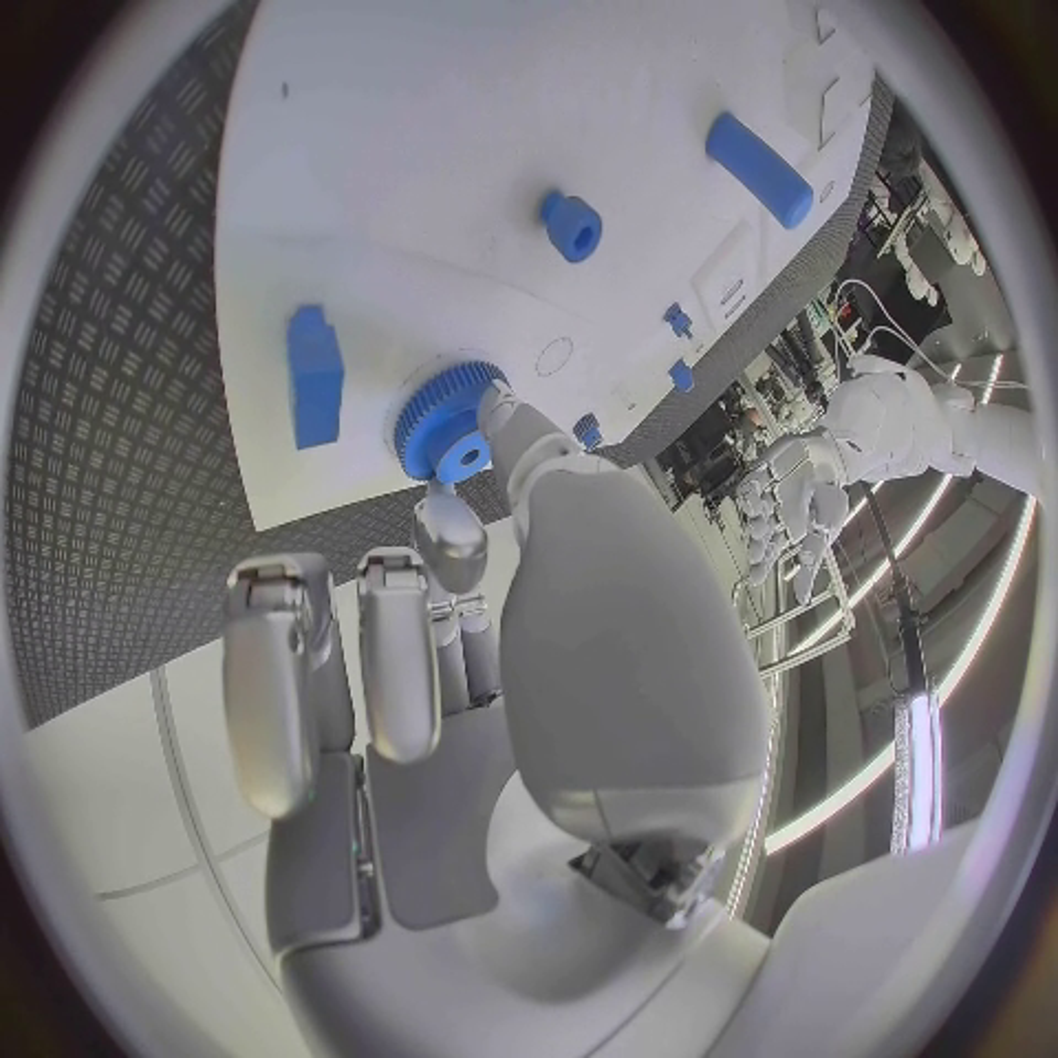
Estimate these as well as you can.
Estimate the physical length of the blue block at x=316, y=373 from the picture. 3.2 centimeters
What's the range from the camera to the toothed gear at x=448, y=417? 11.9 centimeters
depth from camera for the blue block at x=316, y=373 5.6 centimeters
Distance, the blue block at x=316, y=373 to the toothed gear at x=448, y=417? 6.6 centimeters
